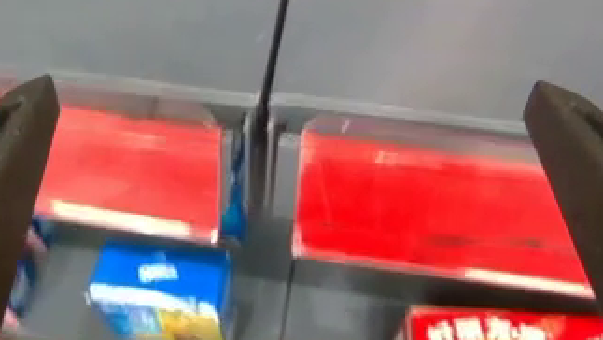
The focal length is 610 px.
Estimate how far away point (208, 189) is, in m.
0.197
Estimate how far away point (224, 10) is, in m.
0.216
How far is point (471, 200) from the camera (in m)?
0.182
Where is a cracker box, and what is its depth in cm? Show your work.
Location: (157, 294)
Endpoints: (88, 295), (227, 304)
Size in pixels = √((227 − 88)² + (304 − 295)²) = 139 px
True size ≈ 10.7 cm
Distance = focal length × true size ÷ size in pixels = 610 × 10.7 ÷ 139 = 47.0 cm
